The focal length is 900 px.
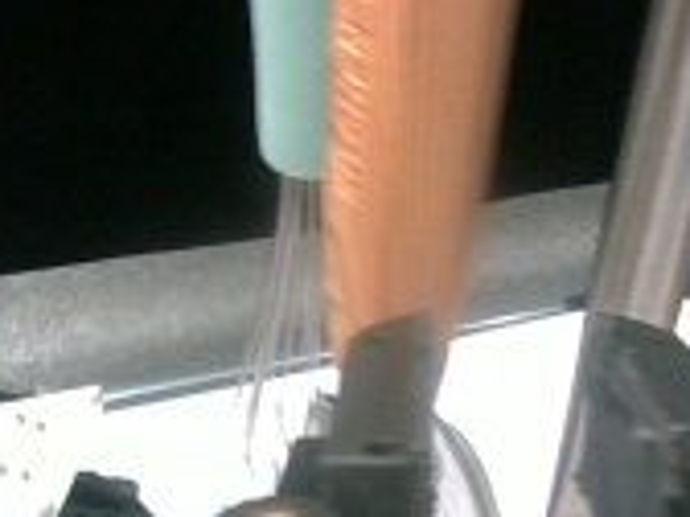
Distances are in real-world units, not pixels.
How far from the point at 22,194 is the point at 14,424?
3.539ft

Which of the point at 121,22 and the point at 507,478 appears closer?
the point at 507,478

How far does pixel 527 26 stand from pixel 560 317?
892 millimetres

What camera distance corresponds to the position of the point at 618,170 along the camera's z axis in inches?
6.06

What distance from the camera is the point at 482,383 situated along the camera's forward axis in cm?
51.9

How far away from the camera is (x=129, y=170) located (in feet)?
4.378

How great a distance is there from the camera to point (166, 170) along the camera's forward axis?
4.427ft

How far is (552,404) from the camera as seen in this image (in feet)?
1.657

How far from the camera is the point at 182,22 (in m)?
1.223

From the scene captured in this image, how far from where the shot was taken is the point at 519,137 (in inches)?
58.33

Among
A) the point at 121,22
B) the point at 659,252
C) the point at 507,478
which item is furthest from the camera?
the point at 121,22

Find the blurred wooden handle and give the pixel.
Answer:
(425, 88)

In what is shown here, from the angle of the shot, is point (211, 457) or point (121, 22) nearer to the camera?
point (211, 457)

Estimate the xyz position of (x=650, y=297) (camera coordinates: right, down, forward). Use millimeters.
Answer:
(56, 7, 160)

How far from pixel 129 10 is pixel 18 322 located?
19.60 inches

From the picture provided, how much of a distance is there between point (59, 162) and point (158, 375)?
32.7 centimetres

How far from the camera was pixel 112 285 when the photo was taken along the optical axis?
1438mm

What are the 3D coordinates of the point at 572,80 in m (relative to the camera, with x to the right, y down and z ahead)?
(0.371, -0.285, 1.448)
